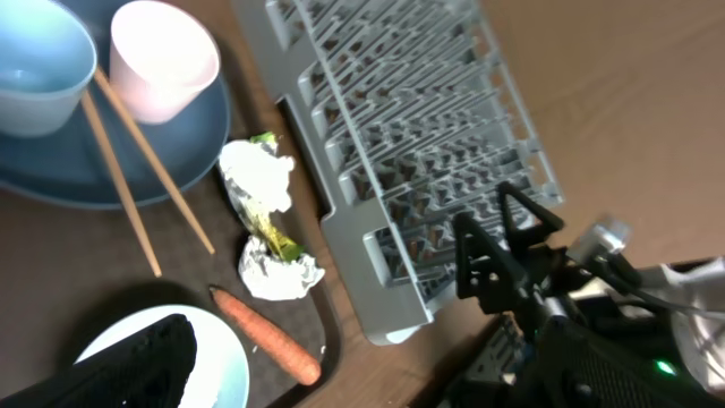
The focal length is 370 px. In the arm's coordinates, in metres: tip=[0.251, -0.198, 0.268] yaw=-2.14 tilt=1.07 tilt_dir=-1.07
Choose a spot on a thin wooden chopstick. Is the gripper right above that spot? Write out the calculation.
Thin wooden chopstick: pixel (134, 222)
Going straight down, the gripper lands at: (131, 355)
Gap right in the picture: about -0.028 m
Gap up in the picture: about 0.092 m
Picture right, in the arm's axes = (cos(yaw), sin(yaw)) = (cos(-2.14), sin(-2.14)) = (-0.539, -0.842)
Picture up, in the arm's axes = (-sin(yaw), cos(yaw)) = (0.842, -0.539)
Move = gap right * picture right + gap up * picture up = -0.028 * (-0.539, -0.842) + 0.092 * (0.842, -0.539) = (0.093, -0.026) m
Goal = tip + move = (0.251, -0.198) + (0.093, -0.026) = (0.344, -0.224) m
Distance to move = sqrt(0.093^2 + (-0.026)^2) = 0.097 m
Lined up (within 0.02 m)? 0.097 >= 0.02, so no
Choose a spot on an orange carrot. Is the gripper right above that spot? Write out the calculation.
Orange carrot: pixel (298, 363)
Going straight down, the gripper lands at: (131, 355)
Gap right in the picture: about 0.133 m
Gap up in the picture: about -0.003 m
Picture right, in the arm's axes = (cos(yaw), sin(yaw)) = (cos(-2.14), sin(-2.14)) = (-0.539, -0.842)
Picture up, in the arm's axes = (-sin(yaw), cos(yaw)) = (0.842, -0.539)
Move = gap right * picture right + gap up * picture up = 0.133 * (-0.539, -0.842) + (-0.003) * (0.842, -0.539) = (-0.074, -0.110) m
Goal = tip + move = (0.251, -0.198) + (-0.074, -0.110) = (0.177, -0.308) m
Distance to move = sqrt((-0.074)^2 + (-0.110)^2) = 0.133 m
Lined up (within 0.02 m)? 0.133 >= 0.02, so no
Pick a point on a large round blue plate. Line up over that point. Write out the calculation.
Large round blue plate: pixel (53, 170)
Going straight down, the gripper lands at: (131, 355)
Gap right in the picture: about -0.086 m
Gap up in the picture: about 0.130 m
Picture right, in the arm's axes = (cos(yaw), sin(yaw)) = (cos(-2.14), sin(-2.14)) = (-0.539, -0.842)
Picture up, in the arm's axes = (-sin(yaw), cos(yaw)) = (0.842, -0.539)
Move = gap right * picture right + gap up * picture up = -0.086 * (-0.539, -0.842) + 0.130 * (0.842, -0.539) = (0.156, 0.002) m
Goal = tip + move = (0.251, -0.198) + (0.156, 0.002) = (0.407, -0.196) m
Distance to move = sqrt(0.156^2 + 0.002^2) = 0.156 m
Lined up before moving (within 0.02 m)? 0.156 >= 0.02, so no
